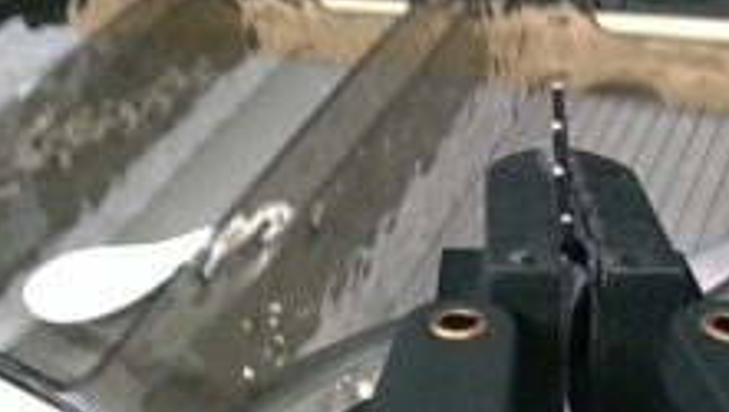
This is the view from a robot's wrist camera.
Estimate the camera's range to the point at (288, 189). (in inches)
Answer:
About 11.3 inches.
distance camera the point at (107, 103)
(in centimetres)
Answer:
About 41.7 centimetres.
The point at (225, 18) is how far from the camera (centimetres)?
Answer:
About 45.8 centimetres.
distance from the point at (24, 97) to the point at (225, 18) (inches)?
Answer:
About 4.9 inches.
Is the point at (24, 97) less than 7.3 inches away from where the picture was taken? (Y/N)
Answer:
N.
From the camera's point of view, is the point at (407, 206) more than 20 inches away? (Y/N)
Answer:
N.
